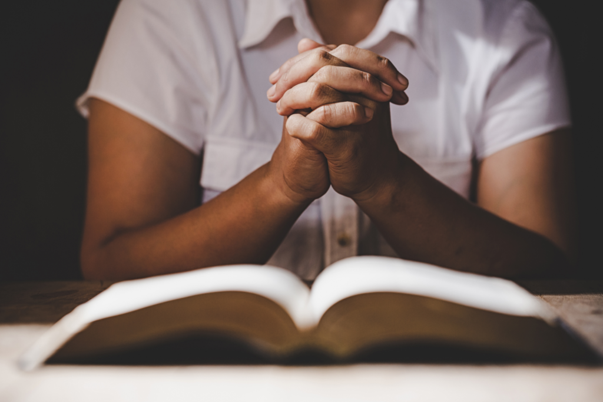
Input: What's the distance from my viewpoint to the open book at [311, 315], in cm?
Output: Maybe 27cm.
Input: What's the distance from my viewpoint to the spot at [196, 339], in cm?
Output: Maybe 25cm.
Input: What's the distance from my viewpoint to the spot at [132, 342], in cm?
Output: Maybe 24cm.
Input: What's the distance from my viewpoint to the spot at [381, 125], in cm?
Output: Maybe 36cm.
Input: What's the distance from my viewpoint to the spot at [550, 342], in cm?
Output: Maybe 25cm.
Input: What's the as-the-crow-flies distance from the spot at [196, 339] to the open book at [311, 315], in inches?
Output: Around 2in, point to point.
